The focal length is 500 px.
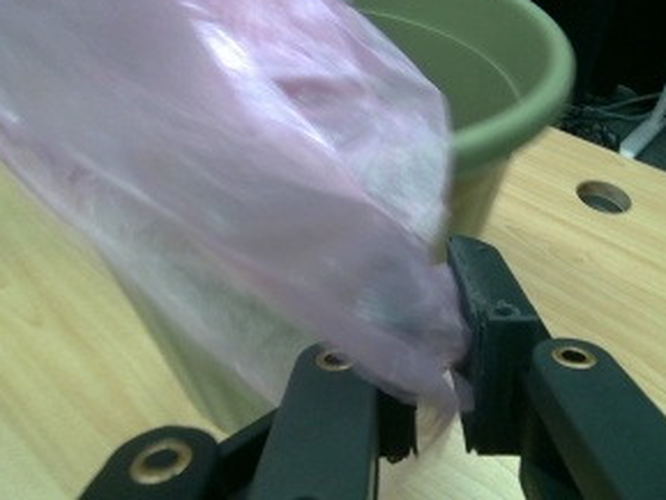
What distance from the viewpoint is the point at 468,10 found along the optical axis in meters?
0.24

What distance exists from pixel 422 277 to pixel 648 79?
2091 mm

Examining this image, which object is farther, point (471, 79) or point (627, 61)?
point (627, 61)

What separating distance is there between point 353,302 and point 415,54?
0.763 feet

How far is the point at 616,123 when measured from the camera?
1.70 m

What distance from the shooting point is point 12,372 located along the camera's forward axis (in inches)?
12.21

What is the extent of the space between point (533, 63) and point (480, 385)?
166 mm

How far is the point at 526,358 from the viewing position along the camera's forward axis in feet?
0.24

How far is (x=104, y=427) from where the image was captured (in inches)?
11.20

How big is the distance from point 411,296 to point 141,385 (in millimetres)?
266

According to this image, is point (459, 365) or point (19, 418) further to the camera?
point (19, 418)

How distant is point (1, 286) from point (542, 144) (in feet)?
1.55

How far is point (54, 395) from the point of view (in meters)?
0.30

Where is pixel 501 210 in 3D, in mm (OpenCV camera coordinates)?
(144, -33, 414)

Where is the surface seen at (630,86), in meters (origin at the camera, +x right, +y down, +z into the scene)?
(1.112, -0.614, 1.751)

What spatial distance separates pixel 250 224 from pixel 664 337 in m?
0.34

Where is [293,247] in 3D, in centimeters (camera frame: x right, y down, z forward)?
(-0.6, 0.0, 7.8)

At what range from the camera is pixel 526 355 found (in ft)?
0.24

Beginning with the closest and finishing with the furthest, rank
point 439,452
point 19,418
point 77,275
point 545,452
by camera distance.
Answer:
point 545,452
point 439,452
point 19,418
point 77,275

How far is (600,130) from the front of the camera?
1.52 metres

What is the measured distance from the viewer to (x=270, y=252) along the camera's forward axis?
0.08 m

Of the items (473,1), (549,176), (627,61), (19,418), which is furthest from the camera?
(627,61)

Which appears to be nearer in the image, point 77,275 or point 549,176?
point 77,275
